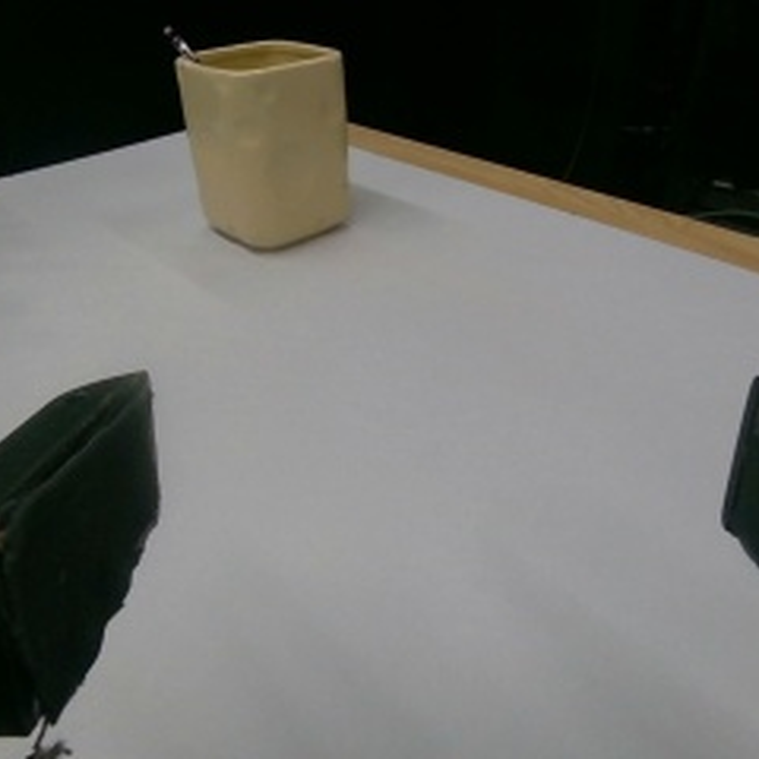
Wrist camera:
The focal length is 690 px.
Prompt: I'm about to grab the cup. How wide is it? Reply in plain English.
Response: The width of the cup is 0.097 metres.

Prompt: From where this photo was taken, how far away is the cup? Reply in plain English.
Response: The camera depth at the cup is 0.380 metres.

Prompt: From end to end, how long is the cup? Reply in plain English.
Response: From one end to the other, the cup is roughly 0.138 metres.

